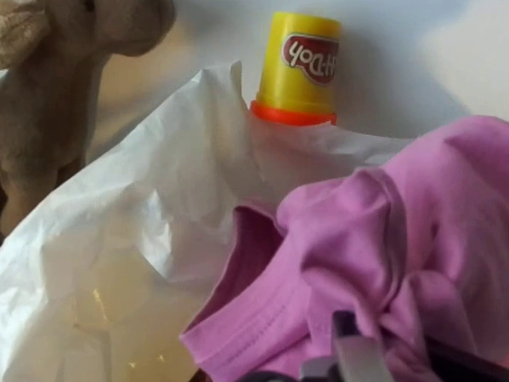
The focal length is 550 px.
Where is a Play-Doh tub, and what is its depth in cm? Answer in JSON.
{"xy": [299, 69], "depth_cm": 29.5}
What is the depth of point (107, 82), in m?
0.344
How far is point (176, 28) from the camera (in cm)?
32.7
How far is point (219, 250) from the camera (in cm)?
27.7
